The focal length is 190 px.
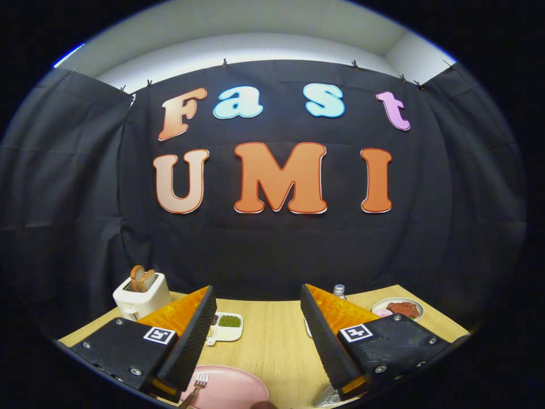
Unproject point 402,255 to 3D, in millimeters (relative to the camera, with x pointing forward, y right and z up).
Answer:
(700, 632, -270)

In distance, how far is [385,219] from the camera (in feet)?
2.282

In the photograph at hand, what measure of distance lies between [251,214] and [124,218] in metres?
0.672

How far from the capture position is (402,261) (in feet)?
2.300

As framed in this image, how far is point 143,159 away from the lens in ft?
2.476

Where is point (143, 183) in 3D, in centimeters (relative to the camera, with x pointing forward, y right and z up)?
(77.0, -64.1, 12.8)

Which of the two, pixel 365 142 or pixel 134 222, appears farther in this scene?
pixel 134 222

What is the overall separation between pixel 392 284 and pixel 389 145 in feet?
2.473

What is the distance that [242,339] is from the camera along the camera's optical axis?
1.250ft

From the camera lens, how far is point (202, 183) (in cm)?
74.3

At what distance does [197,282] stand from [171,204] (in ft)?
1.471

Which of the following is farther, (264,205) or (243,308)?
(264,205)

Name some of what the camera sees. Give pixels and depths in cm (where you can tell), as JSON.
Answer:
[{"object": "silver fork", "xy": [197, 387]}, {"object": "square black-and-white marker", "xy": [159, 336], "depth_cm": 5.2}, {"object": "pale wooden table", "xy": [276, 340], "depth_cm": 38.3}, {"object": "pink plate", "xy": [237, 389]}]

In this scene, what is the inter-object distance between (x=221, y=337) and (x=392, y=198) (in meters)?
0.855

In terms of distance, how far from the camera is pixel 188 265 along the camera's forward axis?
2.567 feet

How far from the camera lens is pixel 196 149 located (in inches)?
28.88

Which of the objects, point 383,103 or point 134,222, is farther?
point 134,222

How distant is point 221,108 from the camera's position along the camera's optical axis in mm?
712
